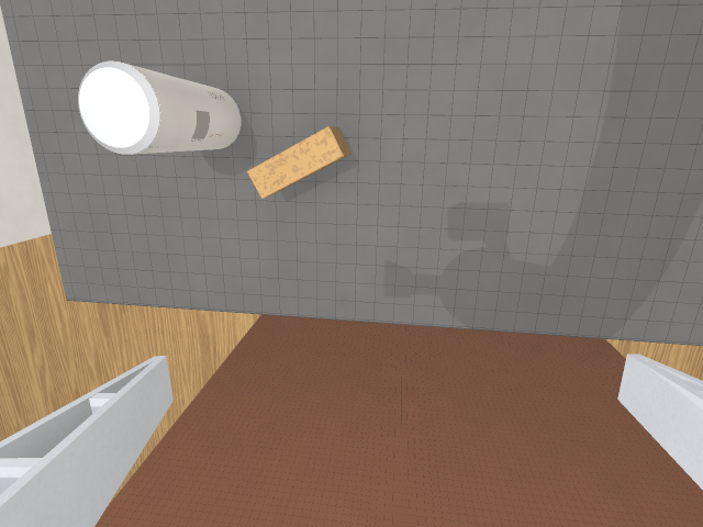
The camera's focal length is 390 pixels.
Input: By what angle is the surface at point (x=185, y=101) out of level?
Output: About 90 degrees
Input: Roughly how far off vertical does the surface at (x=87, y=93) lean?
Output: About 90 degrees
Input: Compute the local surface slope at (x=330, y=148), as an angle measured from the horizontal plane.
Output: About 0 degrees
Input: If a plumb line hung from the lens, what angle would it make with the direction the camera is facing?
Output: About 19 degrees
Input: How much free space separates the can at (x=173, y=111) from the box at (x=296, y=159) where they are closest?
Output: About 3.7 cm
